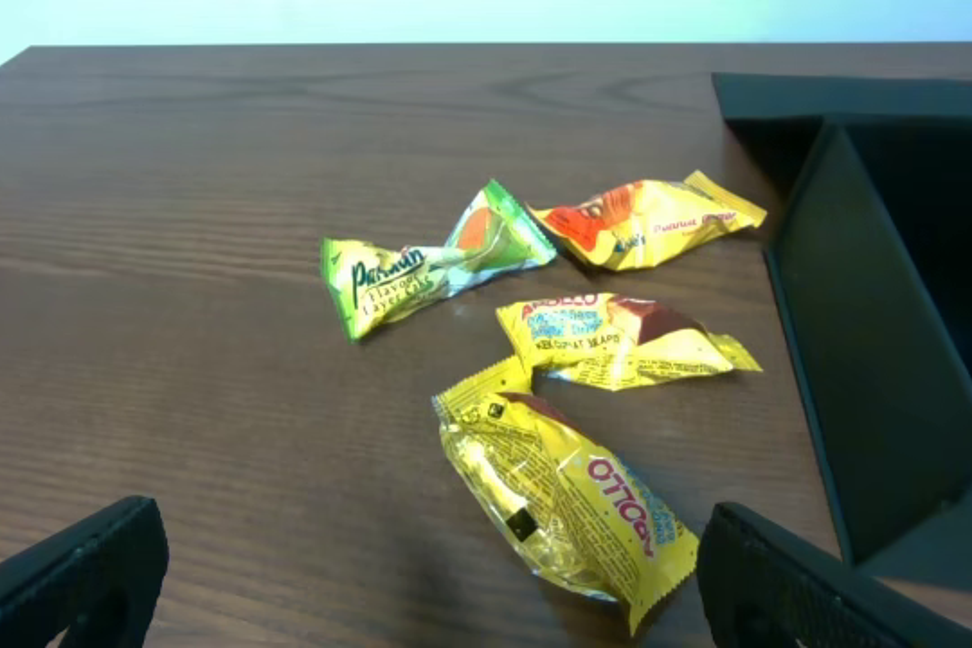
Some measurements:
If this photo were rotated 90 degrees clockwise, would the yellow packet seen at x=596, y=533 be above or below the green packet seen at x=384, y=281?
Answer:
below
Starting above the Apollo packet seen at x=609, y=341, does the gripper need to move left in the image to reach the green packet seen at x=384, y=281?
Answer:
yes
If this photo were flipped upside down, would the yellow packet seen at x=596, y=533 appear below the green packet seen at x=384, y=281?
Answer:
no
